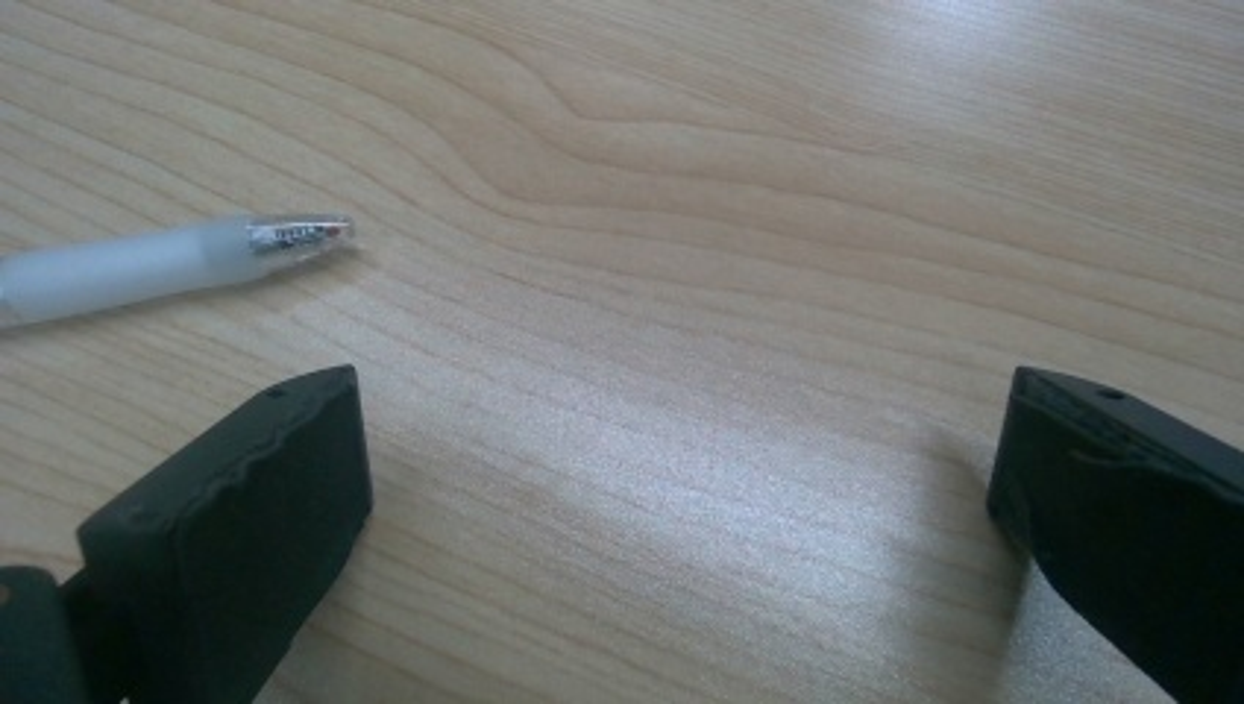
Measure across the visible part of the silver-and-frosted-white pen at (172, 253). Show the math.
Actual size ≈ 1.1 cm
Edge pixels: (168, 229), (180, 292)
Size in pixels = √((180 − 168)² + (292 − 229)²) = 64 px
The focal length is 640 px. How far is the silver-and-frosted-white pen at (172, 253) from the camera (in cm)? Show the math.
Depth = focal length × actual size / size in pixels = 640 × 1.1 / 64 = 11.0 cm
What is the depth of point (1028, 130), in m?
0.131
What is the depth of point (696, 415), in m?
0.104
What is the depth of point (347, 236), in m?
0.114
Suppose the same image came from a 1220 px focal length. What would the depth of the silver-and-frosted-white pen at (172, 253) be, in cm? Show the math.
Depth = focal length × actual size / size in pixels = 1220 × 1.1 / 64 = 21.0 cm
